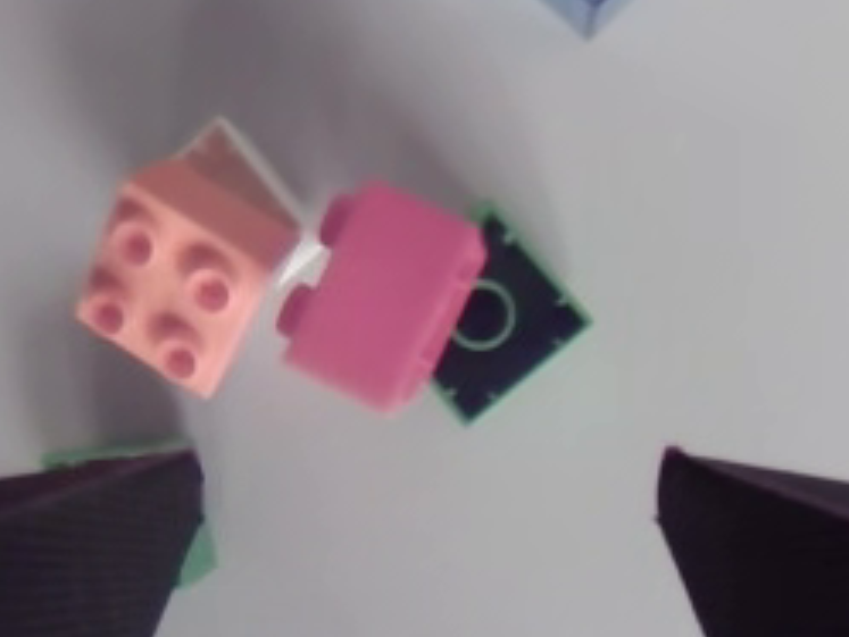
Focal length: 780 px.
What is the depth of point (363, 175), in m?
0.174
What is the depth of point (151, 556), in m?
0.090
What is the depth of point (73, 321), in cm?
17.9
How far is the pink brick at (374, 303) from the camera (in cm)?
11.7
